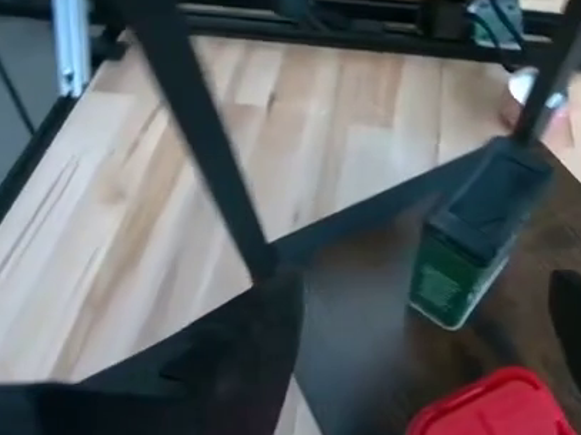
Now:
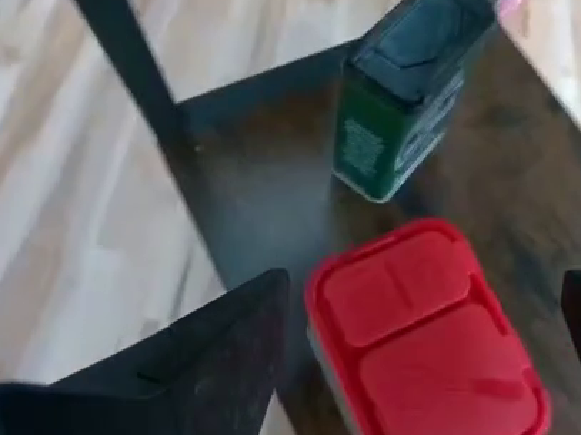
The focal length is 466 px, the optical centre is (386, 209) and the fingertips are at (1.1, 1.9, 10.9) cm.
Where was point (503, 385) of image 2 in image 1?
out of view
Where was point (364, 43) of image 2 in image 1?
[439, 205]
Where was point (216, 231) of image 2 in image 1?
[304, 363]
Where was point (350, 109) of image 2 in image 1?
[427, 257]
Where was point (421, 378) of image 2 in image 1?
out of view
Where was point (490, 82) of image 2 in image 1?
[546, 205]
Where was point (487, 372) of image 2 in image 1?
out of view
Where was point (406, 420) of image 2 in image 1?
out of view
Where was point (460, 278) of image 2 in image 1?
[547, 427]
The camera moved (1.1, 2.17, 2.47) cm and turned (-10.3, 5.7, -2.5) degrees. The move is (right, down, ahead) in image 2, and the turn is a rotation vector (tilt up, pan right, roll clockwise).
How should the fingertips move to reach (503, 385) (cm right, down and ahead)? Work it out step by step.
Same point in image 1: out of view, so can't triangulate
Depth by eye ≈ 11.7 cm
Right of the camera = (x - centre x) · depth / focal length = (503 - 386) · 11.7 / 466 = 2.9 cm
Down from the camera = (y - centre y) · depth / focal length = (385 - 209) · 11.7 / 466 = 4.4 cm
From the fingertips = (right, down, depth) - fingertips = (2.9, 4.4, 11.7) - (1.1, 1.9, 10.9) = (1.8, 2.5, 0.8) cm
Is that point where the fingertips would close? no
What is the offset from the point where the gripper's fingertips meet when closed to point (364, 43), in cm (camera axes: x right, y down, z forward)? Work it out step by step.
Same point in image 1: (439, 205)
Lens distortion: small
Corrected for the turn = (439, 205) rotated by (10.3, -5.7, 2.5) degrees = (395, 122)
Parallax in y = 122 - 43 = 79 px
Pixels from centre = 122 - 209 = -87 px
Depth = (focal length · move down - pixels from centre · move ahead) / parallax = (466 · 2.17 - (-87) · 2.47) / 79 = (1011.22 - (-214.89)) / 79 = 1226.11 / 79 = 15.5 cm
Right of the camera = (x - centre x) · depth / focal length = (364 - 386) · 15.5 / 466 = -0.7 cm
Down from the camera = (y - centre y) · depth / focal length = (43 - 209) · 15.5 / 466 = -5.5 cm
From the fingertips = (right, down, depth) - fingertips = (-0.7, -5.5, 15.5) - (1.1, 1.9, 10.9) = (-1.8, -7.4, 4.6) cm
Is that point where the fingertips would close? no
